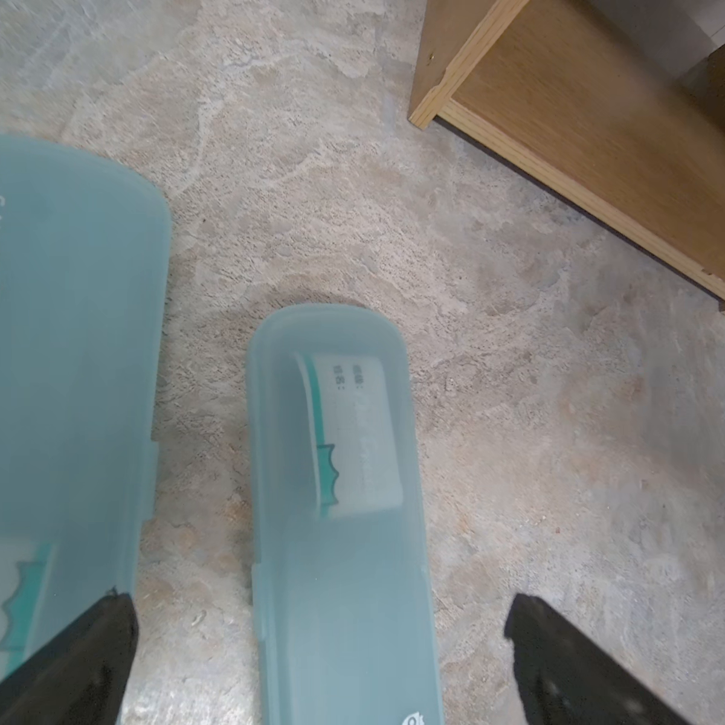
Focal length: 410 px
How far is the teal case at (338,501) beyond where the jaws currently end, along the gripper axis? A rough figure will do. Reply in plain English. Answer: Close to 6 centimetres.
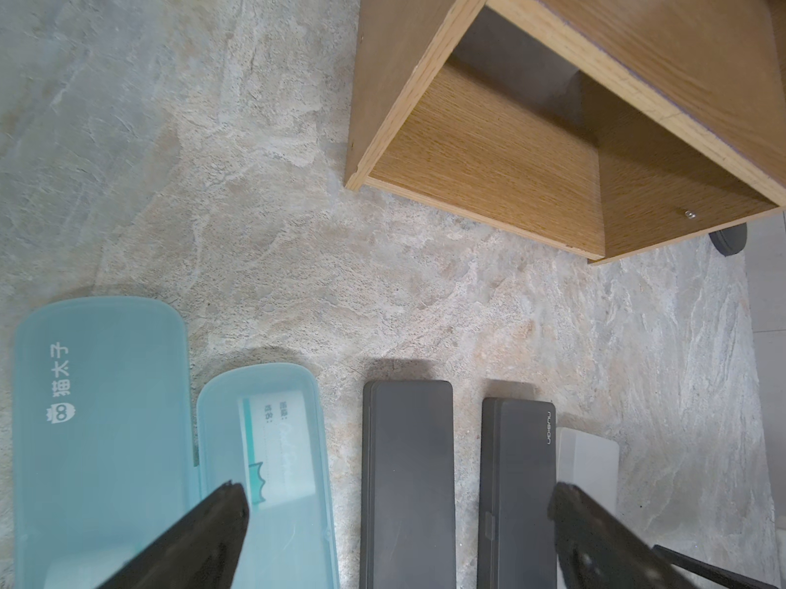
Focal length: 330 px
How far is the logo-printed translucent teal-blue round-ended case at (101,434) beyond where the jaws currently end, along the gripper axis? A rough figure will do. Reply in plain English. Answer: Close to 6 centimetres.
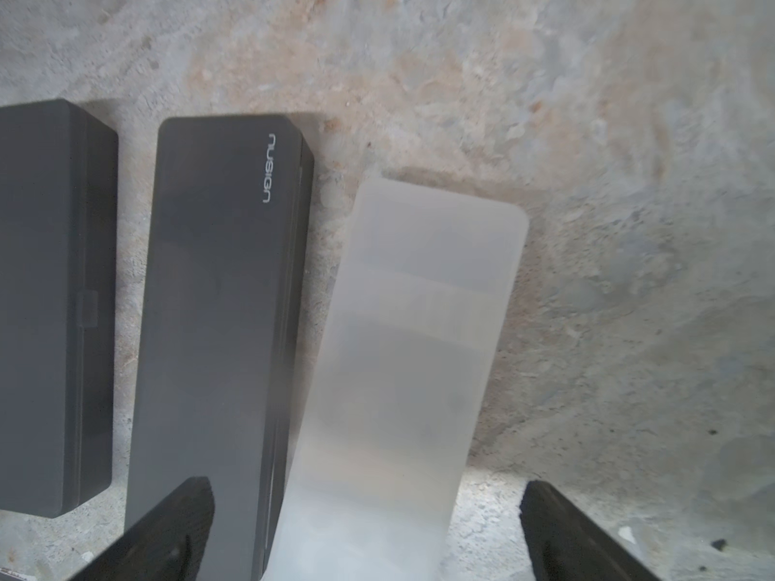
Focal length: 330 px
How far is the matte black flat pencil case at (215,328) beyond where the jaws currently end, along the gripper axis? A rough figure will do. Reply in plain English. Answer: Close to 7 centimetres.
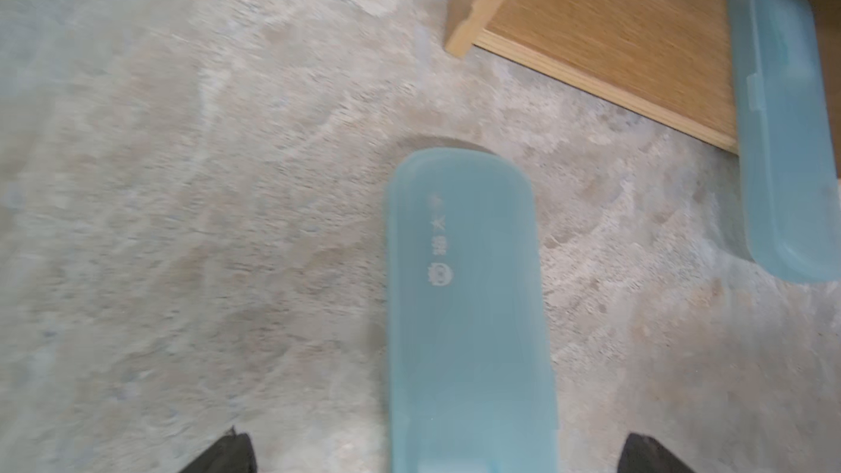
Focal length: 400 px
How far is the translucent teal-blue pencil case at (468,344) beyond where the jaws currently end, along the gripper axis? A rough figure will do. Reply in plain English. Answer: Close to 8 centimetres.
